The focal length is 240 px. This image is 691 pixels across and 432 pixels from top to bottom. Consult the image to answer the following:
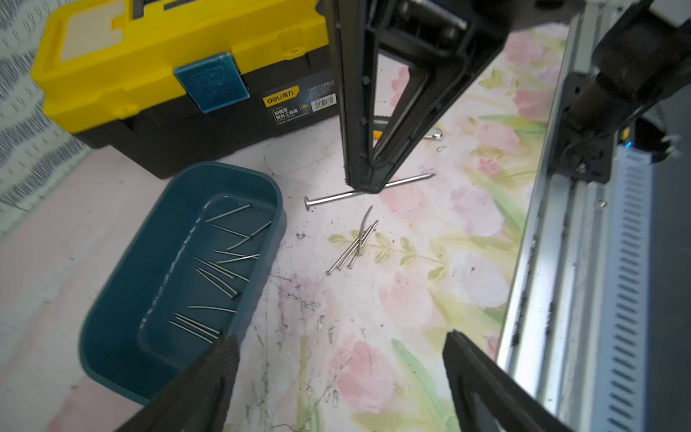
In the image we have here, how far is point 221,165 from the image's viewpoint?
32.4 centimetres

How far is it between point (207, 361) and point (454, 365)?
8.8 cm

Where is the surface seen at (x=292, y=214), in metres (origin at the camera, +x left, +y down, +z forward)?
(0.073, 0.005, 0.361)

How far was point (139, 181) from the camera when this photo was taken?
410 millimetres

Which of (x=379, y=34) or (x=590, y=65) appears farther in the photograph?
(x=590, y=65)

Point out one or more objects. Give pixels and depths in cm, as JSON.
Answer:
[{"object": "dozen nails", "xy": [220, 269], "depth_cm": 33.3}, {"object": "storage box", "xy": [112, 337], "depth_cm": 27.3}, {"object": "counter", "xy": [411, 299], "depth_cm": 29.9}]

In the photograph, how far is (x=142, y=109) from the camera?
0.940 ft

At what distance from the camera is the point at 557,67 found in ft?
1.410

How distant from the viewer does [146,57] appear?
257 mm

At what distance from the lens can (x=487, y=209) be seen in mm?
336

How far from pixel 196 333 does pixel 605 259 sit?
50.7 centimetres

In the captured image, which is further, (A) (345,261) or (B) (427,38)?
(A) (345,261)

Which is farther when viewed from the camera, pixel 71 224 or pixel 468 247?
pixel 71 224

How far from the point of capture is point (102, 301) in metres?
0.266

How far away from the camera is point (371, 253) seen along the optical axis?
1.070 feet

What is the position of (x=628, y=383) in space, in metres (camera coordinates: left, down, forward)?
(-0.290, 0.163, 0.245)

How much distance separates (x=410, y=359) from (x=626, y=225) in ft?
1.038

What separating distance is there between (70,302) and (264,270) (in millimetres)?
294
